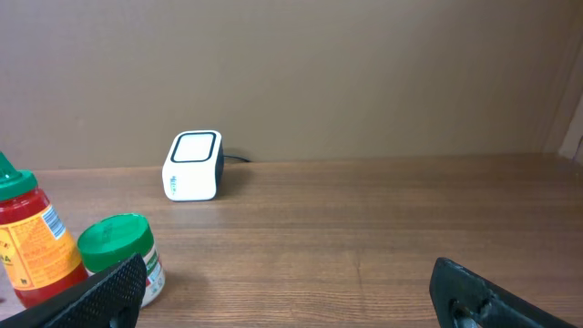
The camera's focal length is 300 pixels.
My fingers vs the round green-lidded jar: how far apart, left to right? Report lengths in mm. Taken left-right from the claw, the round green-lidded jar is located 168 mm left.
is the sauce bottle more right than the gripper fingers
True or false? False.
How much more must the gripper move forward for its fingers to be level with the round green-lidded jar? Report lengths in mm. The gripper's remaining advance to be level with the round green-lidded jar is 159 mm.
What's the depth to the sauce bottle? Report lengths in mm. From where the picture was taken, the sauce bottle is about 272 mm away.
